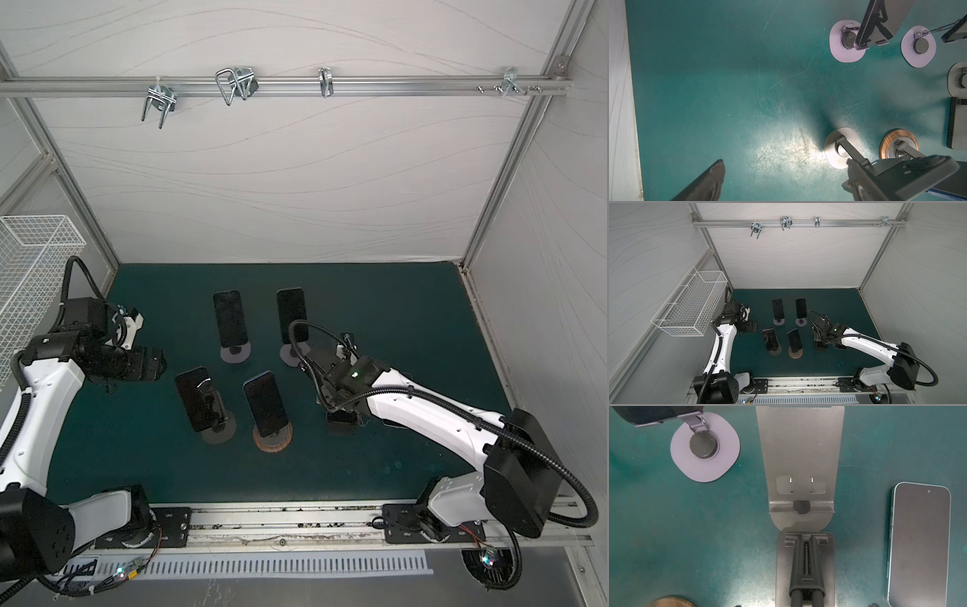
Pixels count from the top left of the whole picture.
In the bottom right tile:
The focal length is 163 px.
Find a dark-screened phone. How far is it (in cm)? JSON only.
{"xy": [918, 547], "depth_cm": 20.6}
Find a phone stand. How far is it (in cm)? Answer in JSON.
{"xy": [800, 456], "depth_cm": 12.7}
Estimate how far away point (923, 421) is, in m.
0.222
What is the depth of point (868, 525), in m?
0.211
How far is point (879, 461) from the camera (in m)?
0.217
